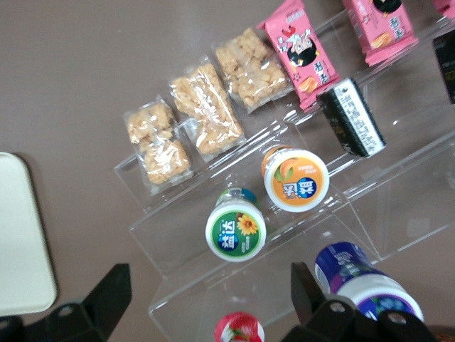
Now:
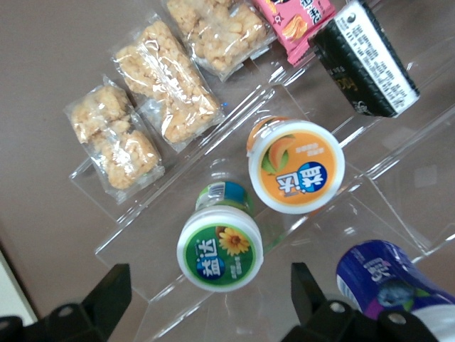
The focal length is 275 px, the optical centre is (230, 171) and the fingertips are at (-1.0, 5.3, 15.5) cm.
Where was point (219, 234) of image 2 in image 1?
[238, 218]
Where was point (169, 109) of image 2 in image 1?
[205, 128]
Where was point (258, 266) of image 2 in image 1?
[261, 246]
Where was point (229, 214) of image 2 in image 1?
[246, 206]
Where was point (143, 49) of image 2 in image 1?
[194, 81]
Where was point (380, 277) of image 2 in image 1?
[344, 262]
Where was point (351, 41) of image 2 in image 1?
[343, 104]
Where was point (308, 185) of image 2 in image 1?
[303, 193]
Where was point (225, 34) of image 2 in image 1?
[256, 81]
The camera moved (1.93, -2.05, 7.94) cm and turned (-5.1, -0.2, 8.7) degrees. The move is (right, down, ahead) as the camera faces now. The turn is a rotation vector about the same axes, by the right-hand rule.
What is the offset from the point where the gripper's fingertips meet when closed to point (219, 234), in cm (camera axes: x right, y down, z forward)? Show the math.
Match in image 1: (238, 218)
Lens distortion: small
With the camera's turn undone = (238, 218) rotated by (5.1, 0.2, -8.7) degrees = (244, 191)
Parallax in y = 191 - 234 = -43 px
Pixels from centre = 191 - 171 = 20 px
Depth = (focal length · move down - pixels from centre · move ahead) / parallax = (275 · (-2.05) - 20 · 7.94) / (-43) = (-563.75 - 158.8) / (-43) = -722.55 / (-43) = 16.8 cm
Right of the camera = (x - centre x) · depth / focal length = (219 - 230) · 16.8 / 275 = -0.7 cm
Down from the camera = (y - centre y) · depth / focal length = (234 - 171) · 16.8 / 275 = 3.8 cm
Offset = (right, down, depth) - fingertips = (-0.7, 3.8, 16.8) - (-1.0, 5.3, 15.5) = (0.3, -1.5, 1.3) cm
Would closing now pinch that exact spot? maybe
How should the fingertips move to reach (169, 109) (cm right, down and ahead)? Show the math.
Match in image 1: (205, 128)
Lens distortion: small
With the camera's turn undone = (205, 128) rotated by (5.1, 0.2, -8.7) degrees = (197, 107)
Parallax in x = 197 - 169 = 28 px
Pixels from centre = 197 - 230 = -33 px
Depth = (focal length · move right - pixels from centre · move ahead) / parallax = (275 · 1.93 - (-33) · 7.94) / 28 = (530.75 - (-262.02)) / 28 = 792.77 / 28 = 28.3 cm
Right of the camera = (x - centre x) · depth / focal length = (169 - 230) · 28.3 / 275 = -6.3 cm
Down from the camera = (y - centre y) · depth / focal length = (109 - 171) · 28.3 / 275 = -6.4 cm
Offset = (right, down, depth) - fingertips = (-6.3, -6.4, 28.3) - (-1.0, 5.3, 15.5) = (-5.3, -11.7, 12.8) cm
Would closing now pinch that exact spot? no
